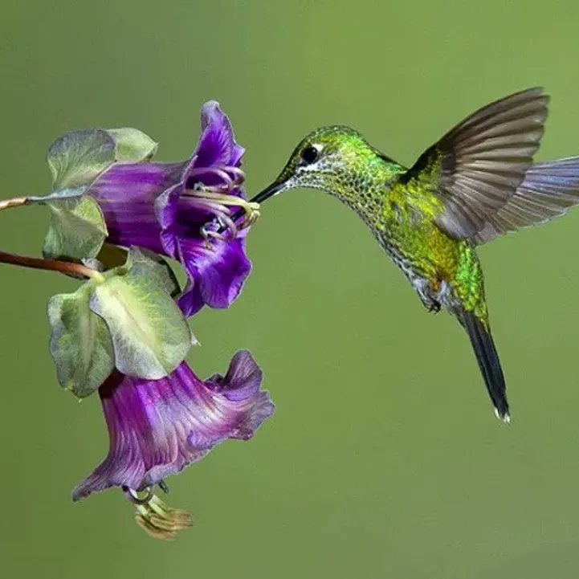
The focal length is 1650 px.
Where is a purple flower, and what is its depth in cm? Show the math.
Position in the image: (186, 212)
Endpoints: (168, 162), (224, 307)
Apparent span = sqrt((224 - 168)**2 + (307 - 162)**2) = 155 px
Actual span ~ 4.4 cm
Distance from the camera = focal length * actual span / apparent span = 1650 * 4.4 / 155 = 46.8 cm
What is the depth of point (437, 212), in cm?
63.1
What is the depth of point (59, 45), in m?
0.901
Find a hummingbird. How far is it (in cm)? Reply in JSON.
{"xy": [452, 201], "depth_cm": 62.5}
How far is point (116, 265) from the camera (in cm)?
46.7
